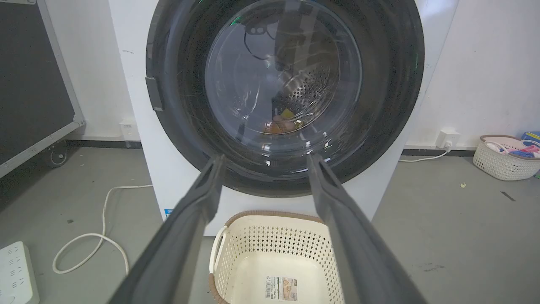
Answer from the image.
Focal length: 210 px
The front-to-back separation from pixel (378,121) back to pixel (486,126) is 684 mm.
Pixel (446,185) sits 938 mm from the camera.
Along the camera's viewing axis, pixel (315,147) is 476 mm out.
Going straight from pixel (136,71) to pixel (378,121) covers 480 mm.
